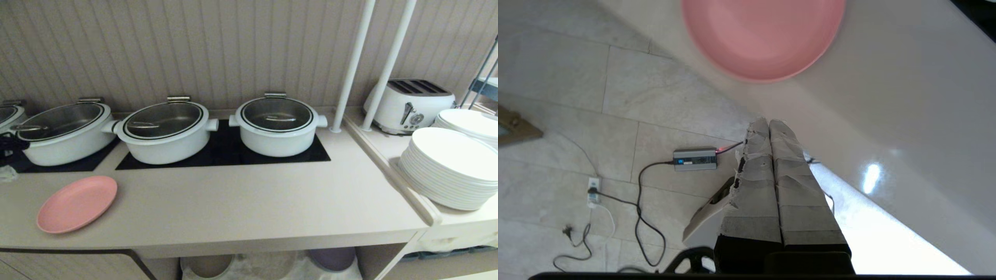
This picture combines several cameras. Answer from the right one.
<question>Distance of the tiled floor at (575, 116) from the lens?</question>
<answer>Roughly 1232 mm.</answer>
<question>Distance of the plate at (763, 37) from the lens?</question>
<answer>Roughly 334 mm.</answer>
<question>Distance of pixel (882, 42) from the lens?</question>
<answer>Roughly 343 mm.</answer>
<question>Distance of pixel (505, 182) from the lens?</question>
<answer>Roughly 1286 mm.</answer>
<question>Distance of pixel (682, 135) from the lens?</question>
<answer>Roughly 1271 mm.</answer>
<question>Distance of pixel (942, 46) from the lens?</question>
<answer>Roughly 347 mm.</answer>
